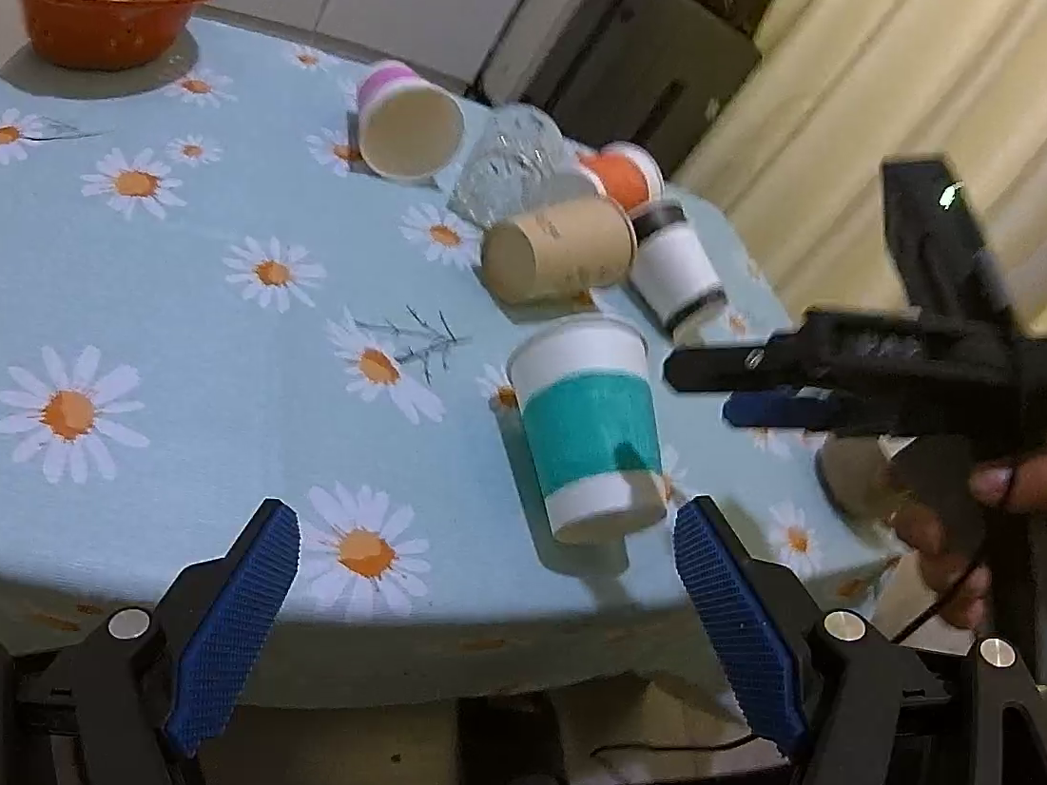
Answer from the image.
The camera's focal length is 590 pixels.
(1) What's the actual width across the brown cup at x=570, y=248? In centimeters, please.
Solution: 5.8 cm
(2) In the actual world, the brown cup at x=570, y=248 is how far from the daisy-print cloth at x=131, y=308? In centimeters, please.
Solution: 25.1 cm
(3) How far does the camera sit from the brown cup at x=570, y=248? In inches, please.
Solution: 14.0 in
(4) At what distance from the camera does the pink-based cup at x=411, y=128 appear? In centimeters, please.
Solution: 38.5 cm
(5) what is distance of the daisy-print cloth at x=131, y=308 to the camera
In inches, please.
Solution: 9.3 in
